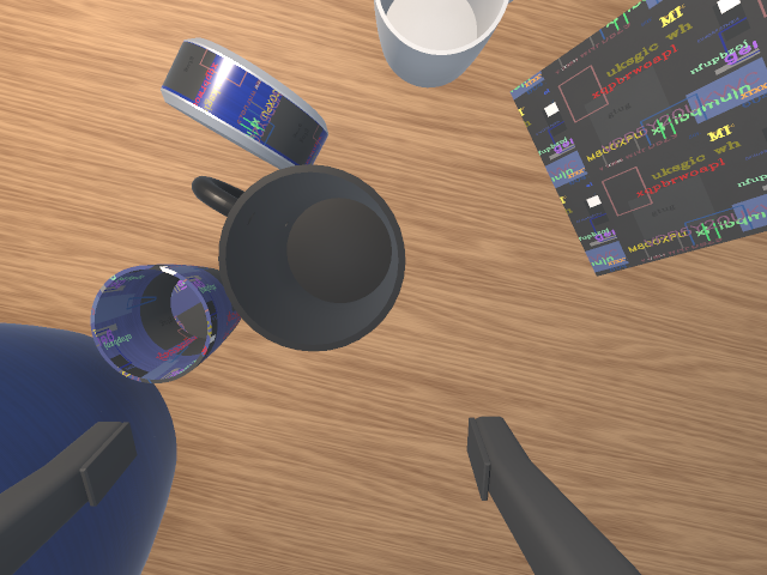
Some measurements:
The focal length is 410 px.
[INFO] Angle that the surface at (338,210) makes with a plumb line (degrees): 90 degrees
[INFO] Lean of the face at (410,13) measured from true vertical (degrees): 90 degrees
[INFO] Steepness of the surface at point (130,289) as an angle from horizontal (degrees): 86 degrees
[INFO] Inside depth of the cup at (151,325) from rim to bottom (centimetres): 6.7 cm
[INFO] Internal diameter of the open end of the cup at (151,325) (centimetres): 6.0 cm
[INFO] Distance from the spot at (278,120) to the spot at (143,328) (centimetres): 15.5 cm
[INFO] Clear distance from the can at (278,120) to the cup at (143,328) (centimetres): 7.4 cm
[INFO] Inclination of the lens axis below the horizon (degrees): 83 degrees
